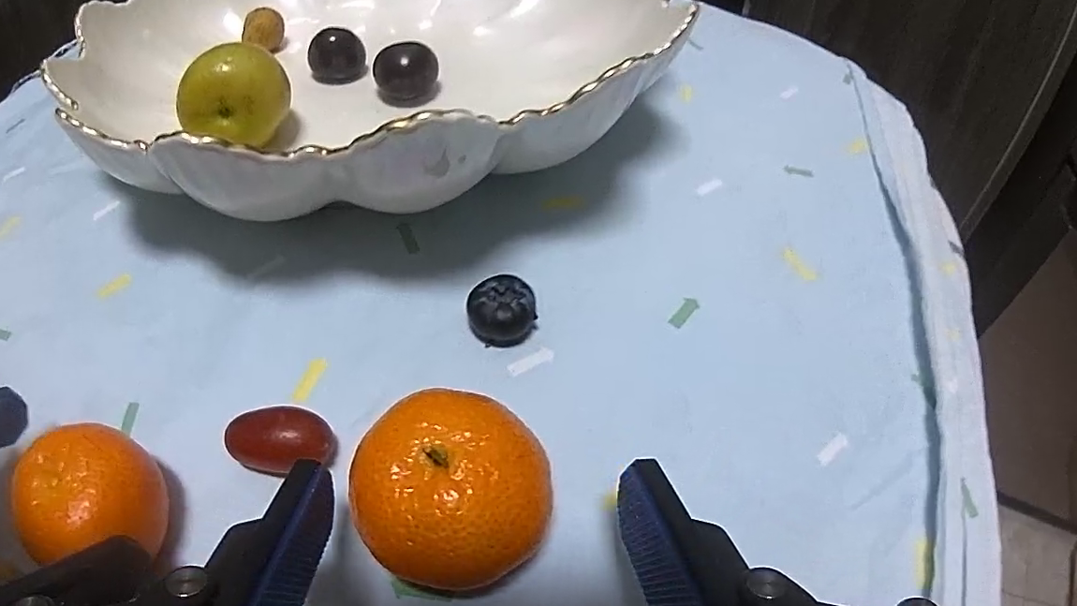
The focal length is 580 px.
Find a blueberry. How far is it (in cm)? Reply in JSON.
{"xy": [500, 307], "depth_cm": 16.8}
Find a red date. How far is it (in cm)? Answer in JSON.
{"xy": [266, 438], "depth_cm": 14.1}
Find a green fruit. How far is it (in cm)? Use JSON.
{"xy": [234, 88], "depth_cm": 19.3}
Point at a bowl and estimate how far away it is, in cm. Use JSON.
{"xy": [547, 28], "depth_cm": 27.6}
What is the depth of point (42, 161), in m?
0.240
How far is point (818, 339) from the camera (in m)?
0.170
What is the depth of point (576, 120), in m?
0.160
